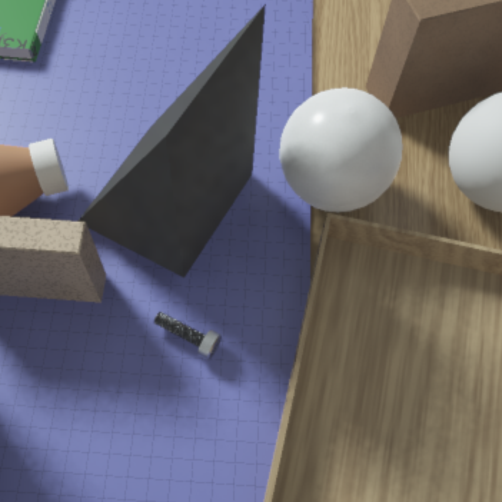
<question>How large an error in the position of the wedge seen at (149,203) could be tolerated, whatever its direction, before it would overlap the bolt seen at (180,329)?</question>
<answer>26 mm</answer>
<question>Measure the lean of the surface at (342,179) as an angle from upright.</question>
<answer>27 deg</answer>
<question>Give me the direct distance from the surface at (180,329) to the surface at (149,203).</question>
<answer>70 mm</answer>
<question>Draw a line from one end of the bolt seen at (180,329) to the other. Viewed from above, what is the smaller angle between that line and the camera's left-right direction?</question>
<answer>28 deg</answer>
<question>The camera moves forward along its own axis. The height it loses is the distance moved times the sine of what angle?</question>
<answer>62 deg</answer>
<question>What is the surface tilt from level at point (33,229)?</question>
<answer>0 deg</answer>
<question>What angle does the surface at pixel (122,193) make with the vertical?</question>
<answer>0 deg</answer>
